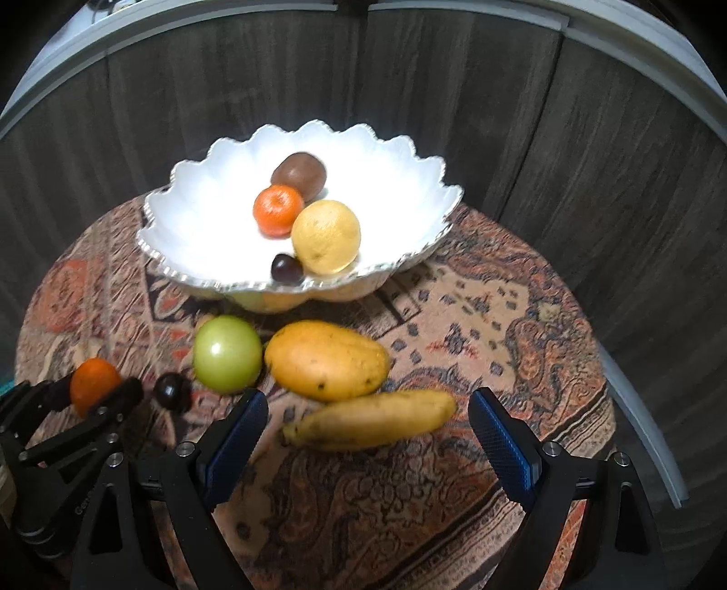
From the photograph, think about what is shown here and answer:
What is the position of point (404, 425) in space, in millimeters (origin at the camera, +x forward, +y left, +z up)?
(141, -20, -61)

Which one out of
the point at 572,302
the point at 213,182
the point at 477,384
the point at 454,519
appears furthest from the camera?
the point at 213,182

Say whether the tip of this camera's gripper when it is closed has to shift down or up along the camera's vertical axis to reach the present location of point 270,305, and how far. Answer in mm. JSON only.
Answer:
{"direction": "up", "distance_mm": 40}

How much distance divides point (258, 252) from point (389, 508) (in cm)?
22.4

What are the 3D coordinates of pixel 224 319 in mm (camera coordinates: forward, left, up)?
(156, 87, -4)

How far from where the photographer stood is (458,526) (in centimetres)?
12.6

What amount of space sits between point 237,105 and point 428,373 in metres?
0.500

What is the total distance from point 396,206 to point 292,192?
0.103m

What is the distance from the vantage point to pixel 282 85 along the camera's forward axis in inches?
14.19

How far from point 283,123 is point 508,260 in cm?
45.7

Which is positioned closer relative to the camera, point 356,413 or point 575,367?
point 356,413

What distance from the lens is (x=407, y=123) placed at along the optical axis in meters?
0.374

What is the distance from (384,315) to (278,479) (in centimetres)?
13.6

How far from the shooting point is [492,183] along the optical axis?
314 millimetres

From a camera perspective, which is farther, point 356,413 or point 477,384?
point 477,384

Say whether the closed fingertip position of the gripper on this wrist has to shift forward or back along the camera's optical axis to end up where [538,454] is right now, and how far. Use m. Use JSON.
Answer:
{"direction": "back", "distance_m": 0.065}

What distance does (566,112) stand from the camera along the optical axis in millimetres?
181

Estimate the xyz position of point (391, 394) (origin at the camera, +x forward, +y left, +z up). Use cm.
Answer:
(14.4, -1.3, -4.3)

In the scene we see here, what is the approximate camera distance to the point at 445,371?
188 millimetres

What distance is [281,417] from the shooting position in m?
0.162

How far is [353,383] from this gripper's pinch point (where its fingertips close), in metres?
0.026

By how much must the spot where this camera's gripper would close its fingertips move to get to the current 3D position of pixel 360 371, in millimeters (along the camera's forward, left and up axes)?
(27, 5, 3)

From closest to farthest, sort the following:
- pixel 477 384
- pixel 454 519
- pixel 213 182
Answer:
pixel 454 519, pixel 477 384, pixel 213 182

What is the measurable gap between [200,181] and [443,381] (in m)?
0.306

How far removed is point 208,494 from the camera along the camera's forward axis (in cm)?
5.6

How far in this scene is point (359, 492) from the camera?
139mm

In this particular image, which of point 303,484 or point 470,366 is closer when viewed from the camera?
point 303,484
